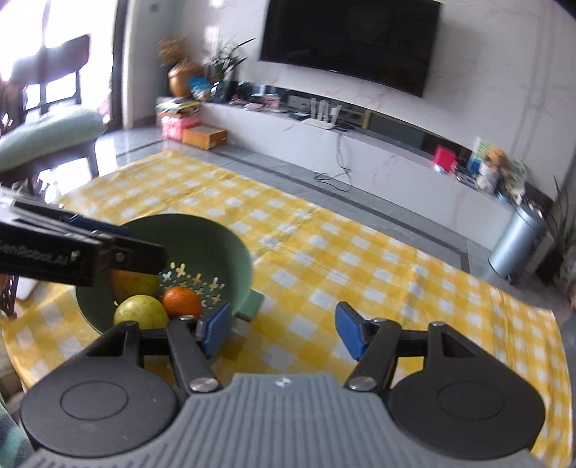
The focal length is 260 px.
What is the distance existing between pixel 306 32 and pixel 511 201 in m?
1.761

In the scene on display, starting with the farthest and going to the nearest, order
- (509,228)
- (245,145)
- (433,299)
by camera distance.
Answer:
1. (245,145)
2. (509,228)
3. (433,299)

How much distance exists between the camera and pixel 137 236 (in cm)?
31.6

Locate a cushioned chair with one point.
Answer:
(47, 140)

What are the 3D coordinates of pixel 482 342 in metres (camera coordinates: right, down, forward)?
(0.317, 0.160, 0.322)

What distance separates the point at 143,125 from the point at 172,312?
279.7 centimetres

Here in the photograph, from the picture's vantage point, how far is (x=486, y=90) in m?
1.128

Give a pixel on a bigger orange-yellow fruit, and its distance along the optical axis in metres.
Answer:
(133,283), 0.268 metres

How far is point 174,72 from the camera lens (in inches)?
73.66

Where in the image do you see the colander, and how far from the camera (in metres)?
(216, 248), 0.339 metres

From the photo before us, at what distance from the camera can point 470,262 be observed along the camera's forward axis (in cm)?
124.1

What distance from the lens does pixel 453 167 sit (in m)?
1.419

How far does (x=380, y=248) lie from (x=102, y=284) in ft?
1.484

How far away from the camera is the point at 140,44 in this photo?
1.785 meters

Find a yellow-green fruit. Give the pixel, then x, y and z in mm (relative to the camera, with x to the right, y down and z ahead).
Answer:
(141, 311), at (-138, 68, 232)

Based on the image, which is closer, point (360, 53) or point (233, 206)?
point (233, 206)

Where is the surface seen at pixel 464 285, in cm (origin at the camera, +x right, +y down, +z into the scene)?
(34.9, 8.2, 43.2)

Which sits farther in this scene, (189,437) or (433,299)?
(433,299)

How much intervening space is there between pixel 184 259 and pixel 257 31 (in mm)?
2094

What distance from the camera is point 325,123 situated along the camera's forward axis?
169.6 centimetres

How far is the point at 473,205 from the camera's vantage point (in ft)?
4.360
